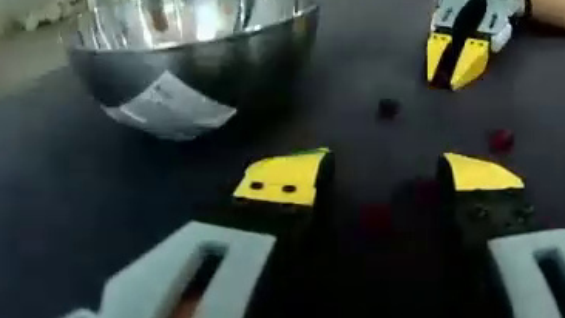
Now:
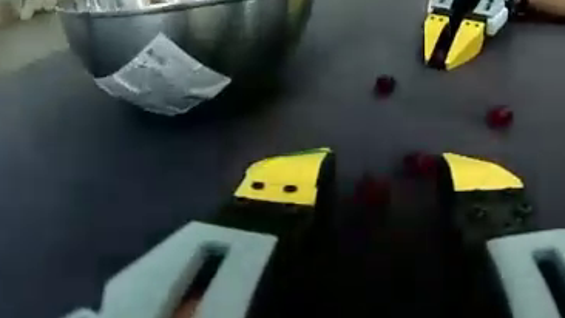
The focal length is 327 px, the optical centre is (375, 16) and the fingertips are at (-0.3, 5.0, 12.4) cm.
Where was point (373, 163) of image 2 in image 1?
[378, 186]
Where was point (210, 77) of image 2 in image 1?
[216, 109]
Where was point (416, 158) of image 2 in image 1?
[419, 182]
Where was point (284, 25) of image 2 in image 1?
[289, 50]
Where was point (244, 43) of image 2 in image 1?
[250, 68]
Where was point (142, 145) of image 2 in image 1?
[150, 168]
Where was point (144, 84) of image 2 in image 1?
[151, 115]
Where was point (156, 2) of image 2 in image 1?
[160, 30]
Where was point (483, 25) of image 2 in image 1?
[488, 43]
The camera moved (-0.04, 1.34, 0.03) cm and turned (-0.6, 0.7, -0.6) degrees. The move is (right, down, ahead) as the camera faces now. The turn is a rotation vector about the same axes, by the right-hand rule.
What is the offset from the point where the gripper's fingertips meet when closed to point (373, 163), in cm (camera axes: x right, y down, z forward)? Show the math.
Match in image 1: (378, 186)
Lens distortion: too large to triangulate
Depth ~ 16.0 cm
Right of the camera ~ -0.1 cm
Down from the camera ~ 7.7 cm
From the fingertips = (right, down, depth) - fingertips = (-0.1, 7.7, 16.0) - (-0.3, 5.0, 12.4) = (0.2, 2.7, 3.6) cm
Between the fingers? no
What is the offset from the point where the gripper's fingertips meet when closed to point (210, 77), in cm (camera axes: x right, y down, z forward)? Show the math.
Match in image 1: (216, 109)
Lens distortion: too large to triangulate
Depth ~ 15.3 cm
Right of the camera ~ -8.6 cm
Down from the camera ~ 3.2 cm
From the fingertips = (right, down, depth) - fingertips = (-8.6, 3.2, 15.3) - (-0.3, 5.0, 12.4) = (-8.3, -1.8, 2.9) cm
Between the fingers? no
